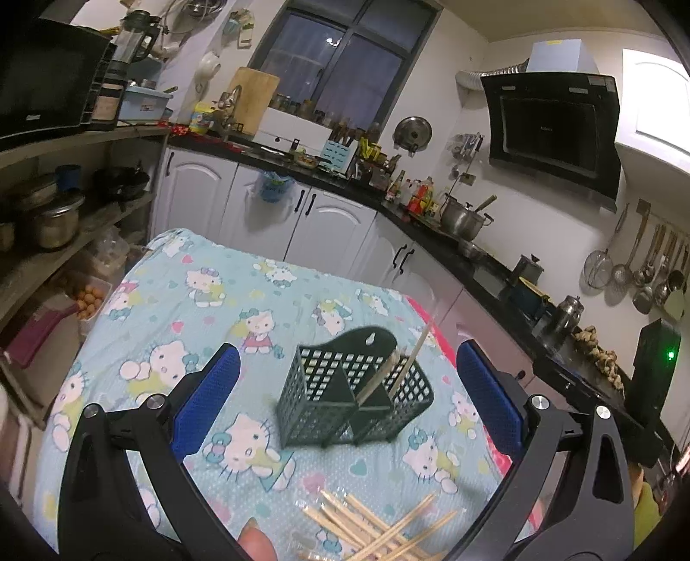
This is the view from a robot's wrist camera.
How far into the scene is pixel (448, 247), counting from the camera?

About 1040 millimetres from the camera.

the camera and pixel (527, 285) less than 420 millimetres apart?

Nope

how far pixel (161, 156) from pixel (448, 247)

approx 1441 millimetres

Range to pixel (283, 367)?

It's roughly 399 millimetres from the lens.

What's the z-distance of pixel (548, 215) from the camera?

Maybe 1020 millimetres.

